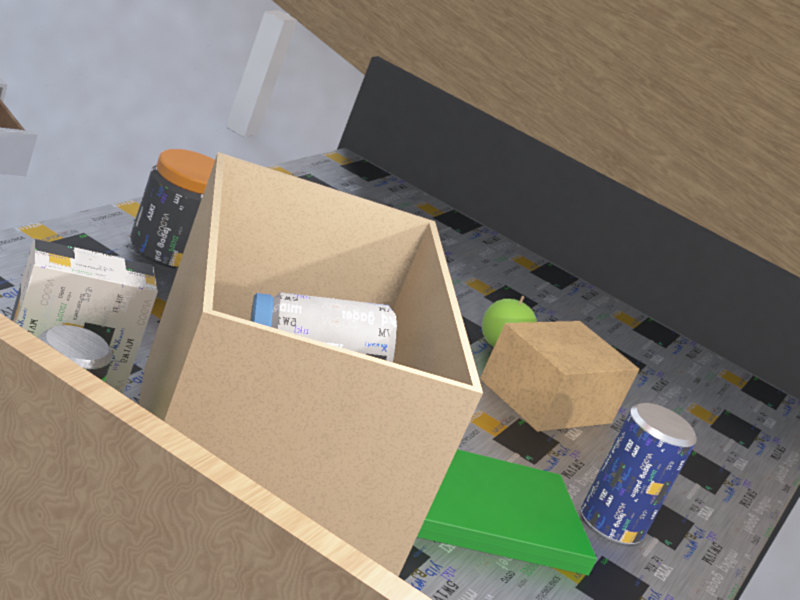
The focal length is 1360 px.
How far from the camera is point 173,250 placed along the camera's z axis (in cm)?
142.4

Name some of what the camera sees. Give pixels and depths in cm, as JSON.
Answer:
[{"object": "can", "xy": [638, 473], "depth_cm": 124.2}, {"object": "jar", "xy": [170, 205], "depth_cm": 140.4}]

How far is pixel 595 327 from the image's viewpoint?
1738 mm

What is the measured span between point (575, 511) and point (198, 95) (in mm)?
3549

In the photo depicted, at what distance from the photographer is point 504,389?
4.759 ft

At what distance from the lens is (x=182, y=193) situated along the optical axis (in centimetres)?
139.8

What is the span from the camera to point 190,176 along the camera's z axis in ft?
4.582

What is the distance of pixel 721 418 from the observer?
64.12 inches

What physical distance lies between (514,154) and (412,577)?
0.902 metres

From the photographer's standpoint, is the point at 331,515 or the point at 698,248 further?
the point at 698,248

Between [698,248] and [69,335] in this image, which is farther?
[698,248]

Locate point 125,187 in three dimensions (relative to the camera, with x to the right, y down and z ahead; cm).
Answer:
(-74.6, -30.6, 368.9)

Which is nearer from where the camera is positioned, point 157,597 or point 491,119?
point 157,597

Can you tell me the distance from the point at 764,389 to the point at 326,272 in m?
0.788

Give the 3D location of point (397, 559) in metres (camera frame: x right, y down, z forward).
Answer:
(-0.002, 0.190, 0.992)

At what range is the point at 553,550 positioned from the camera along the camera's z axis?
3.891ft

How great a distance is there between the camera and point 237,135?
172.50 inches

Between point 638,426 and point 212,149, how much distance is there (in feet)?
10.206
